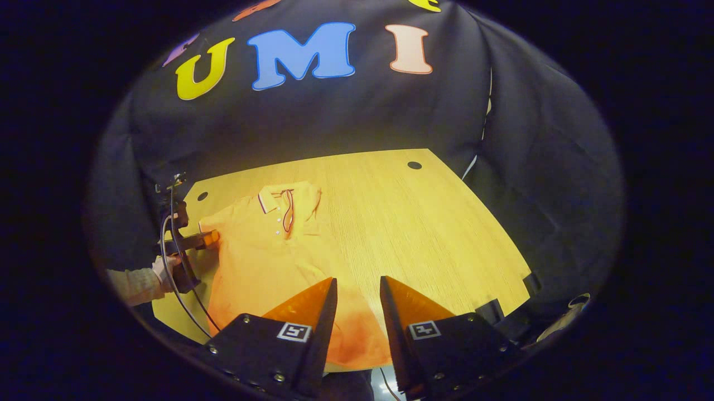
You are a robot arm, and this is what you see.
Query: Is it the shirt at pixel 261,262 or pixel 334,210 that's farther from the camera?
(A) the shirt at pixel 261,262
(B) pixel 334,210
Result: B
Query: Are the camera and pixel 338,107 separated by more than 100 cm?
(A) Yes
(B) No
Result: B
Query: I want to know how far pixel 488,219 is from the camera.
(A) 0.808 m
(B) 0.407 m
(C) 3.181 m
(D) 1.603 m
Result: B
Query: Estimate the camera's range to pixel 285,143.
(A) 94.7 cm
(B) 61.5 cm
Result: B
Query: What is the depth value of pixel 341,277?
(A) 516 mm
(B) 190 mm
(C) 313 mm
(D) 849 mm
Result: C
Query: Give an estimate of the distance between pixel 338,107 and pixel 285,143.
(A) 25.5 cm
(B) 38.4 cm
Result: A
